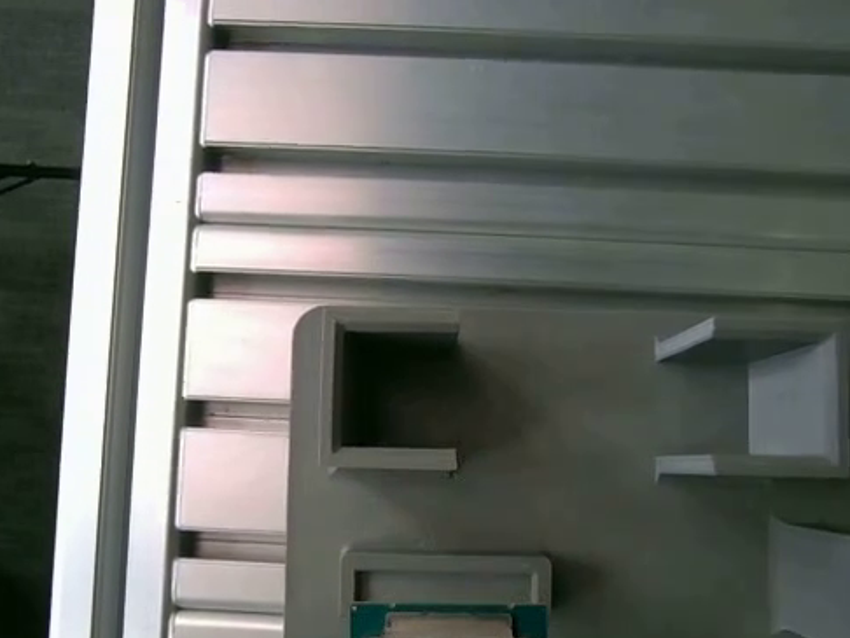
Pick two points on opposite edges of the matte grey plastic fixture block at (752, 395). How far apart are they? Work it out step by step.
Actual size ≈ 3.7 cm
Endpoints: (752, 319), (752, 476)
Size in the image = 476 − 319 = 157 px
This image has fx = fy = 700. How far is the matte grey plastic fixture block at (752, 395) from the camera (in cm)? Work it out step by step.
Distance = focal length × actual size ÷ size in the image = 700 × 3.7 ÷ 157 = 16.5 cm
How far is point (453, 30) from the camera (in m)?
0.215
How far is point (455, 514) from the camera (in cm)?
20.1
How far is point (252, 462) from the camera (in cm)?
21.0
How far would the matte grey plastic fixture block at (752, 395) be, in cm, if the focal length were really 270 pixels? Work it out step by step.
Distance = focal length × actual size ÷ size in the image = 270 × 3.7 ÷ 157 = 6.4 cm
